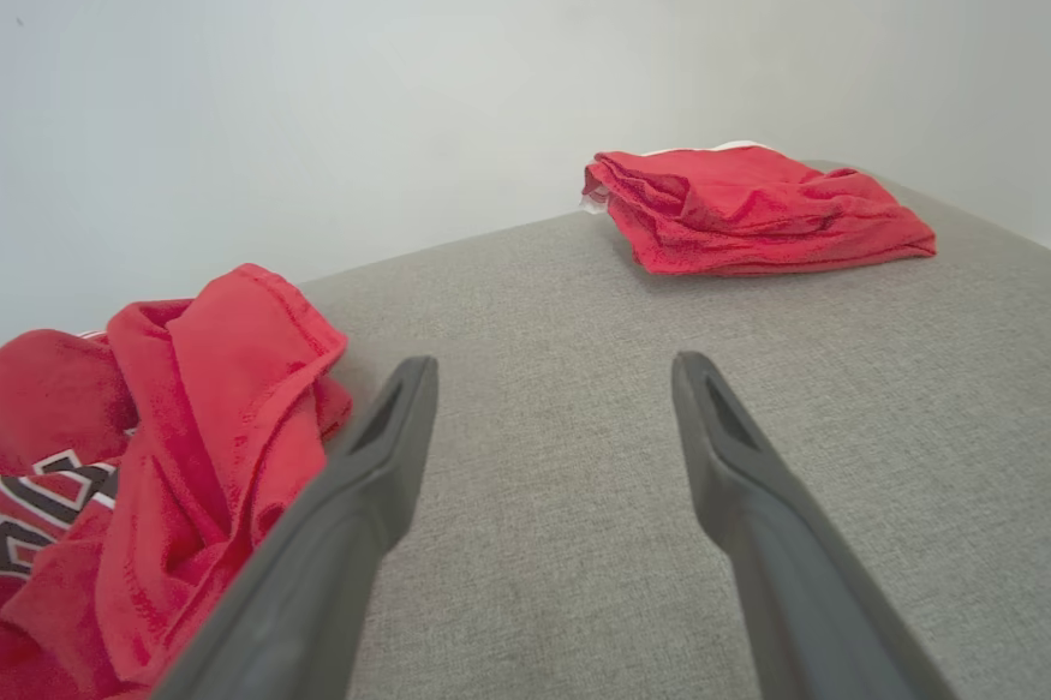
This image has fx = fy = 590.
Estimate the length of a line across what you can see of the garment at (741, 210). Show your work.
Real size ≈ 15.9 cm
Edges: (612, 217), (897, 202)
Size in pixels = √((897 - 612)² + (217 - 202)²) = 285 px
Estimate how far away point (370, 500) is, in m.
0.082
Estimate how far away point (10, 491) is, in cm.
20.7
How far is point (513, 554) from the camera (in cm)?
20.9
